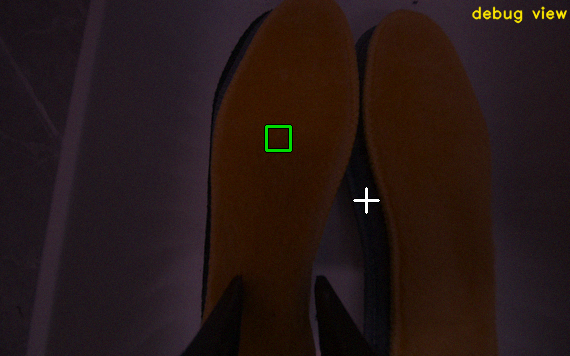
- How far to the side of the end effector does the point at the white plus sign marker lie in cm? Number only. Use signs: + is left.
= -5.0
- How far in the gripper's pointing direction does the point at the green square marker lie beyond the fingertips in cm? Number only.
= 3.5
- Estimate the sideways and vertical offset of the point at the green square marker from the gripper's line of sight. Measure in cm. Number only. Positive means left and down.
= (0.2, -5.8)
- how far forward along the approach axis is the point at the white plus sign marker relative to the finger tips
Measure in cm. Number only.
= 3.5
